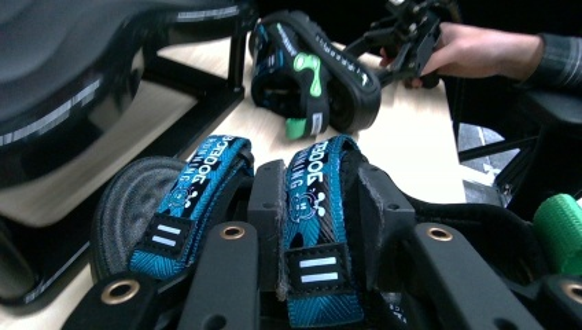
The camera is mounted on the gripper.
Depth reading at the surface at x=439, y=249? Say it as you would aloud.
Six centimetres.
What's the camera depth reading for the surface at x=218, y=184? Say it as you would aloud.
Nine centimetres.
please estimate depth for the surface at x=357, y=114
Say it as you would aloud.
Twenty-nine centimetres.
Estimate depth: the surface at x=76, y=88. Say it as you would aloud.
Thirteen centimetres.
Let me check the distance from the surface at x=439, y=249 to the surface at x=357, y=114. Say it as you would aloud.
Twenty-four centimetres.
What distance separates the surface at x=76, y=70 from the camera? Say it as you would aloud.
Thirteen centimetres.
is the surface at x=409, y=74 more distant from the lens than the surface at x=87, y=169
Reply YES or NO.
YES.
